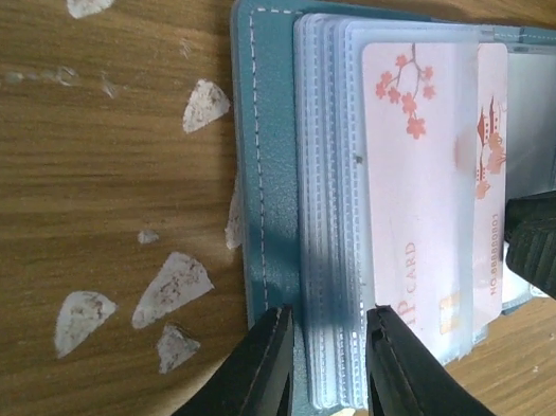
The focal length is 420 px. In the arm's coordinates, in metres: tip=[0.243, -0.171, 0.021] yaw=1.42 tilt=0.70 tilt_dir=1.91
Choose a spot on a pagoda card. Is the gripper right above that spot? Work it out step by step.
Pagoda card: at (491, 159)
Where the gripper would land: (324, 329)
Error right in the picture ≈ 0.056 m
Error up in the picture ≈ 0.037 m
Picture right, in the arm's axes = (cos(yaw), sin(yaw)) = (cos(1.42), sin(1.42)) = (0.150, 0.989)
Picture up, in the arm's axes = (-sin(yaw), cos(yaw)) = (-0.989, 0.150)
Move = error right × picture right + error up × picture up = 0.056 × (0.150, 0.989) + 0.037 × (-0.989, 0.150) = (-0.028, 0.061) m
New position = tip + move = (0.243, -0.171) + (-0.028, 0.061) = (0.215, -0.110) m
Length of the move = √((-0.028)² + 0.061²) = 0.067 m
Lined up (within 0.02 m)? 0.067 ≥ 0.02, so no
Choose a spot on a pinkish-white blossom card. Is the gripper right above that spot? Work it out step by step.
Pinkish-white blossom card: at (418, 180)
Where the gripper would land: (324, 329)
Error right in the picture ≈ 0.024 m
Error up in the picture ≈ 0.033 m
Picture right, in the arm's axes = (cos(yaw), sin(yaw)) = (cos(1.42), sin(1.42)) = (0.150, 0.989)
Picture up, in the arm's axes = (-sin(yaw), cos(yaw)) = (-0.989, 0.150)
Move = error right × picture right + error up × picture up = 0.024 × (0.150, 0.989) + 0.033 × (-0.989, 0.150) = (-0.029, 0.029) m
New position = tip + move = (0.243, -0.171) + (-0.029, 0.029) = (0.214, -0.142) m
Length of the move = √((-0.029)² + 0.029²) = 0.041 m
Lined up (within 0.02 m)? 0.041 ≥ 0.02, so no
